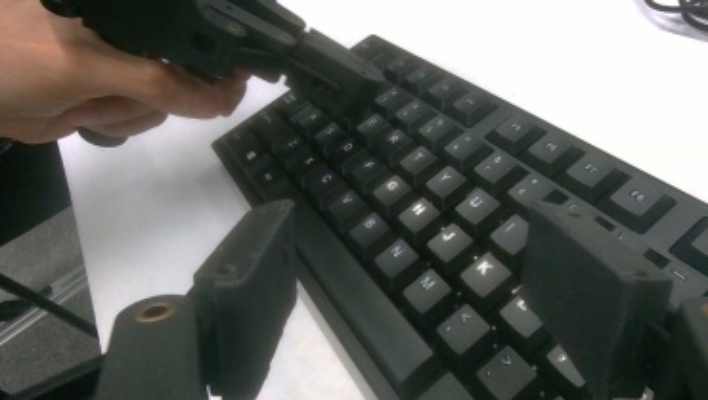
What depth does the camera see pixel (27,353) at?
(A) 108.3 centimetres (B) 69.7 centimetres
(A)
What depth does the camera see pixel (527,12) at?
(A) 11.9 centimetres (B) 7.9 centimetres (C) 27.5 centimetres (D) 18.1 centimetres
(C)
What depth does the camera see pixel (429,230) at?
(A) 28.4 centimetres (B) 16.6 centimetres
(B)
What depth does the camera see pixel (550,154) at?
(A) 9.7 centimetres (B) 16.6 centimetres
(B)
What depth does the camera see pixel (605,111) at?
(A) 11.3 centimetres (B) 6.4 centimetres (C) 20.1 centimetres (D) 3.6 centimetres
(C)
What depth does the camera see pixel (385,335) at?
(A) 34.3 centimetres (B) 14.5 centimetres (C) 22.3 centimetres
(B)
